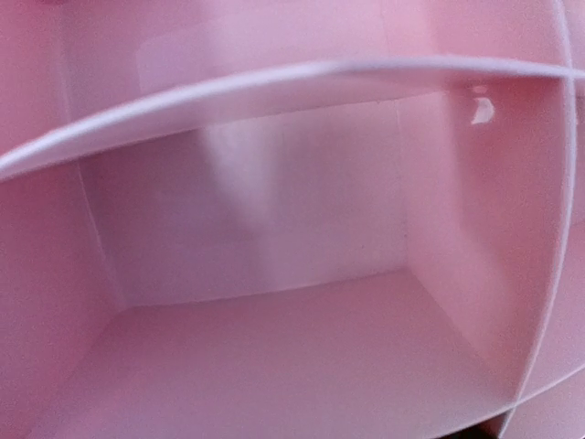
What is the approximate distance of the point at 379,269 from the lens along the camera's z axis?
0.343 feet

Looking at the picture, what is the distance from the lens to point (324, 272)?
10.5cm

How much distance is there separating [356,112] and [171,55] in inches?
2.36

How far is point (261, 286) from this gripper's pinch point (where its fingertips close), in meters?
0.036

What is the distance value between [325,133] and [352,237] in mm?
35

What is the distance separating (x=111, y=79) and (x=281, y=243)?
0.079 meters

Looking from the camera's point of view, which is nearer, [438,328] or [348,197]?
[438,328]

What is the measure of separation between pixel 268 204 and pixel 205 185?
2.1 centimetres

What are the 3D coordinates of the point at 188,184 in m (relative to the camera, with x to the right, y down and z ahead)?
(-0.030, -0.012, 0.096)

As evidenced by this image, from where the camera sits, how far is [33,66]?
0.069 metres

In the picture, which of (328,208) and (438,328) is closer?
(438,328)

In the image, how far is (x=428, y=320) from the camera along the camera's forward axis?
0.244 feet

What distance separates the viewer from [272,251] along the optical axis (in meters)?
0.102

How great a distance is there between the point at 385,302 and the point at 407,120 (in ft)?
0.177

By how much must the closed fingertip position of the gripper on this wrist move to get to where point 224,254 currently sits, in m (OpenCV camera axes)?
(-0.022, -0.043, 0.010)

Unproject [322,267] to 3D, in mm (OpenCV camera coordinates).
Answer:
(13, 16, 104)

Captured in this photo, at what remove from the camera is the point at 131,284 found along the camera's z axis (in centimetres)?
10.6

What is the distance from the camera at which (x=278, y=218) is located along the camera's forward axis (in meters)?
0.099

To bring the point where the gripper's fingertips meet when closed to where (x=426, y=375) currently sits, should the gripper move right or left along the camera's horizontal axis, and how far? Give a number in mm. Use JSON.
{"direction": "right", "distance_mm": 28}

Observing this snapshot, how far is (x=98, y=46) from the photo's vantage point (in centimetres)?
8.1

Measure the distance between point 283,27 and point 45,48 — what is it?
0.266 ft

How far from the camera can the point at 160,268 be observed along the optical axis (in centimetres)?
10.4

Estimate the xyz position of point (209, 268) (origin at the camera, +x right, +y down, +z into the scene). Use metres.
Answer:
(-0.025, 0.016, 0.104)
